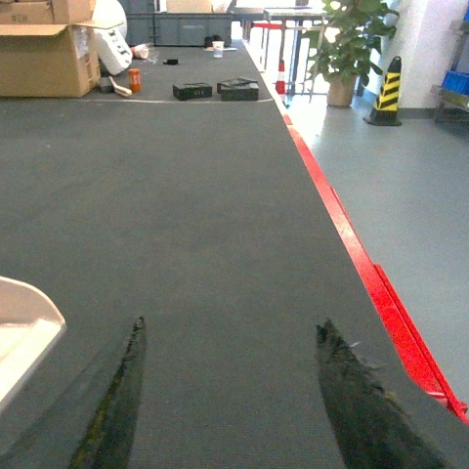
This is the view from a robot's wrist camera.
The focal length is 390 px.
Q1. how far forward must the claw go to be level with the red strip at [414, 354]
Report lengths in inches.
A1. 9.4 in

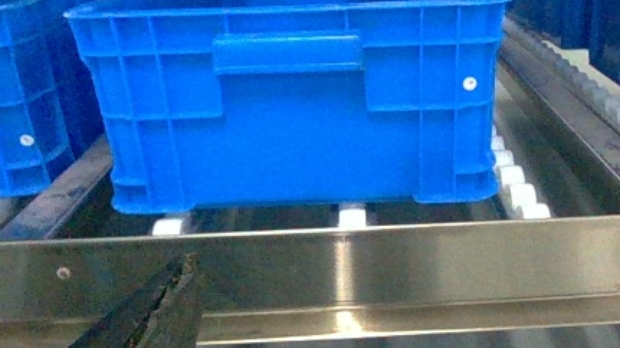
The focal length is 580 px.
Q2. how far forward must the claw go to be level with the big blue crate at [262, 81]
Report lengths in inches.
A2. 12.2 in

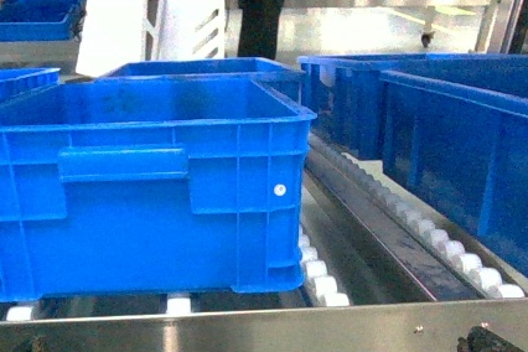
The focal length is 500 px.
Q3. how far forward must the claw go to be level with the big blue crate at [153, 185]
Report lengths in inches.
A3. 12.3 in

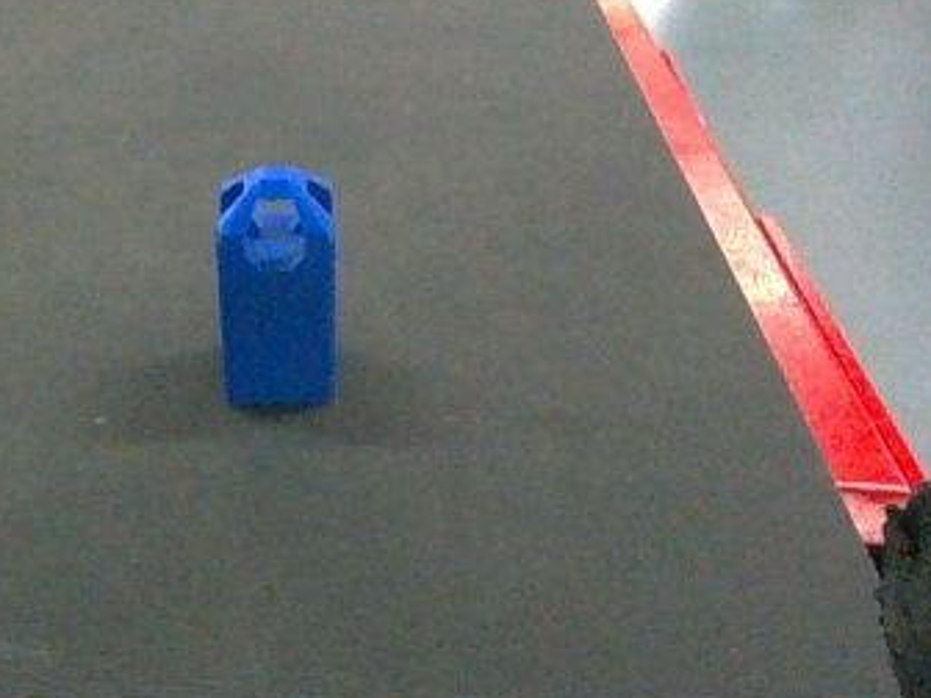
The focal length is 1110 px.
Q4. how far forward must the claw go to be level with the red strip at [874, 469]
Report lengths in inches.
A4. 10.2 in

